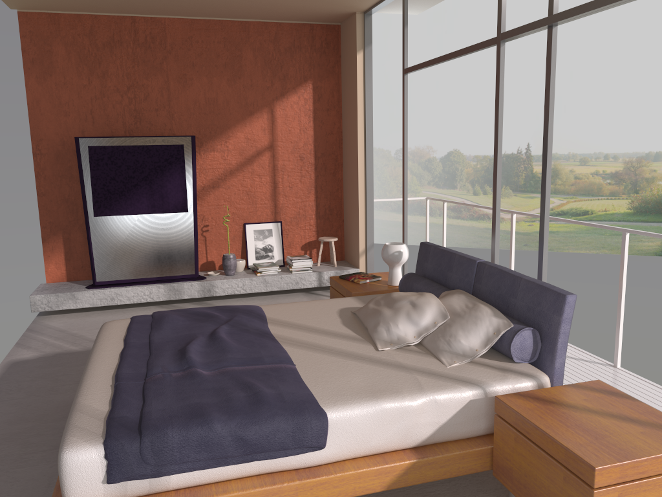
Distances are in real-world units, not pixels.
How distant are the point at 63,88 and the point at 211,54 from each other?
5.32ft

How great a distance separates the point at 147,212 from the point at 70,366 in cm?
205

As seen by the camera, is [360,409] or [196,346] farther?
[196,346]

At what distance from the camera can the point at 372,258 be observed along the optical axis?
6.80 metres

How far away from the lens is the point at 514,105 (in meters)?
21.6

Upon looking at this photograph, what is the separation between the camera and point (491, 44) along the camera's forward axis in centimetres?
409

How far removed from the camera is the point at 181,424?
2.30m

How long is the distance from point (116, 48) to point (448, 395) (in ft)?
17.7

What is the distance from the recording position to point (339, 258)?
24.0 feet

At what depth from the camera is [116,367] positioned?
2.99 metres

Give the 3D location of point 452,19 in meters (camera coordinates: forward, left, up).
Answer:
(22.02, -4.66, 8.78)

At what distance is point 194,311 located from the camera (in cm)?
391

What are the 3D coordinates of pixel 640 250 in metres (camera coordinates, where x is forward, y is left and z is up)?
(20.77, -11.23, -0.08)

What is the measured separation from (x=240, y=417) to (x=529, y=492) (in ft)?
4.04

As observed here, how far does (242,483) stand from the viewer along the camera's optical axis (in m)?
2.38

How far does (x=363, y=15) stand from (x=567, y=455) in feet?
17.8

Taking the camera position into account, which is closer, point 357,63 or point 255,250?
point 357,63

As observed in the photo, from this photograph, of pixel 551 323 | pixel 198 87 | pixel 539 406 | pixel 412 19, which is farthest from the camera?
pixel 412 19

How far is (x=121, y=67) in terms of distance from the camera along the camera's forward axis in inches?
247

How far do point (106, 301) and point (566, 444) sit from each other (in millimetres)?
5083

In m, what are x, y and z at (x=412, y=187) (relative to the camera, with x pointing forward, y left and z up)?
(23.69, -3.38, 2.52)

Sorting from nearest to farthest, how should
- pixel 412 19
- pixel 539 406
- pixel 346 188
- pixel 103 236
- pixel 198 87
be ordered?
pixel 539 406
pixel 103 236
pixel 198 87
pixel 346 188
pixel 412 19

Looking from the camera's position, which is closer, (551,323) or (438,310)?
(551,323)
